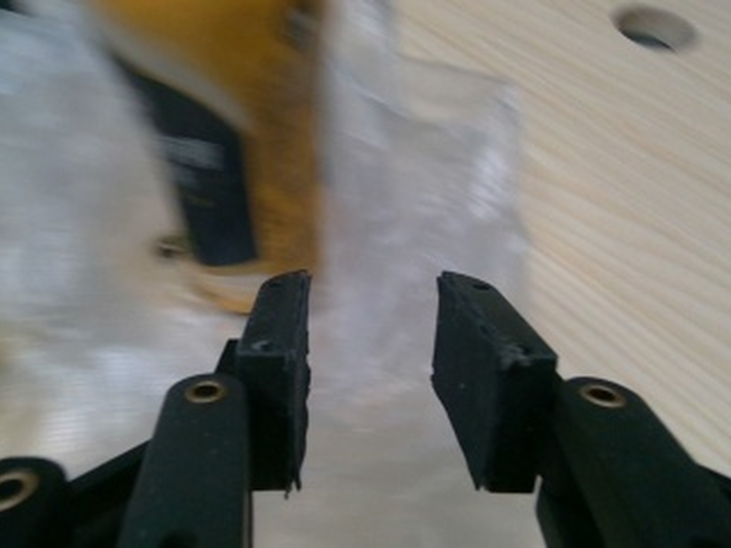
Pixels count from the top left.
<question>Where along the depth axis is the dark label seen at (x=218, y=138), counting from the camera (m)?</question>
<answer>0.118 m</answer>
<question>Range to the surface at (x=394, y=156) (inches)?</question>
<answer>9.4 in</answer>
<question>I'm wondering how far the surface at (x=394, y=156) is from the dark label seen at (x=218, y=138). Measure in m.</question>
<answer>0.131 m</answer>
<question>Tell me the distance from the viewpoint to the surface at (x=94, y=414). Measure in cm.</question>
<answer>15.4 cm</answer>
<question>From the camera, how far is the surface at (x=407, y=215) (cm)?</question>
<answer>21.6 cm</answer>
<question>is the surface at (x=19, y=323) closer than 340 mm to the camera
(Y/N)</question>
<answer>Y</answer>
